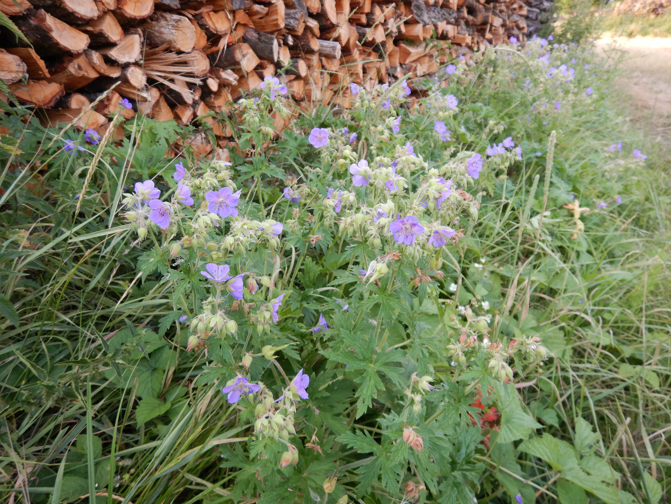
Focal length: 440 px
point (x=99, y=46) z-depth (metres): 1.119
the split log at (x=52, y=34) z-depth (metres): 0.997
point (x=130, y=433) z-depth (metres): 0.935
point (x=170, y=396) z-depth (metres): 0.936
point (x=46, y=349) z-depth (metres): 0.900
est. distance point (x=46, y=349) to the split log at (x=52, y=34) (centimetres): 69.9
